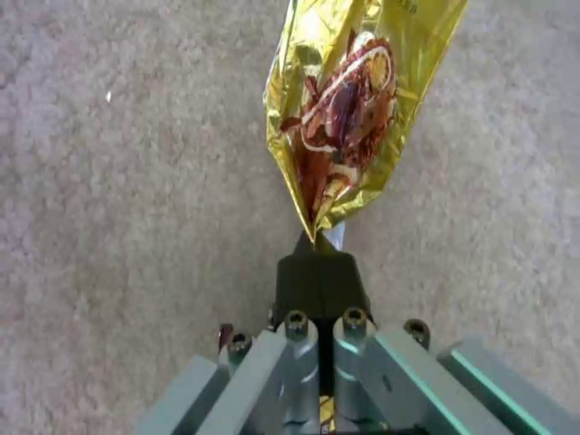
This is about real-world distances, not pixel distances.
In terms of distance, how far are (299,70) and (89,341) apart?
136 mm

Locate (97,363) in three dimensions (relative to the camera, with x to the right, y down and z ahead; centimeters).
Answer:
(-9.2, 5.3, 14.0)

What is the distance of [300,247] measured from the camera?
0.447 ft

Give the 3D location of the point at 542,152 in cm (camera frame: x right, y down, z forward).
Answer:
(14.3, -2.6, 16.9)

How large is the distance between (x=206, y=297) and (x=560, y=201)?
0.648 feet

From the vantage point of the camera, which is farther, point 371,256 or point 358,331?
point 371,256

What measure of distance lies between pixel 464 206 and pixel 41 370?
0.722ft

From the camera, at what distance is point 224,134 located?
154mm

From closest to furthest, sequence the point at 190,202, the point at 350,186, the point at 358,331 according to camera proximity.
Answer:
the point at 358,331 → the point at 350,186 → the point at 190,202

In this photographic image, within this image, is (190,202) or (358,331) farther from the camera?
(190,202)

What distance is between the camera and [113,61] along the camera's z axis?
154 mm

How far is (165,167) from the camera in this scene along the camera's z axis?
15.1 cm

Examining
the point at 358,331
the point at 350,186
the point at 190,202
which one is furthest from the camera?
the point at 190,202

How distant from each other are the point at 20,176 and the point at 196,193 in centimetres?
8.6

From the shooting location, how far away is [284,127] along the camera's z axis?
13.4 centimetres

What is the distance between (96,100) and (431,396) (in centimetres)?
17.2

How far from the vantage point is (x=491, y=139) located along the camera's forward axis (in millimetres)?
167

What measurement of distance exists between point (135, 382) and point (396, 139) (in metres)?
0.146

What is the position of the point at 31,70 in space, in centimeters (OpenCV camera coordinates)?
(-13.2, -5.5, 15.0)

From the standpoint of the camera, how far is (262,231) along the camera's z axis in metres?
0.151

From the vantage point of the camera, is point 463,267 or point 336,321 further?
point 463,267

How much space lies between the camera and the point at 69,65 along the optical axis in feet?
0.498

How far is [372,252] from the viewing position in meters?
0.155
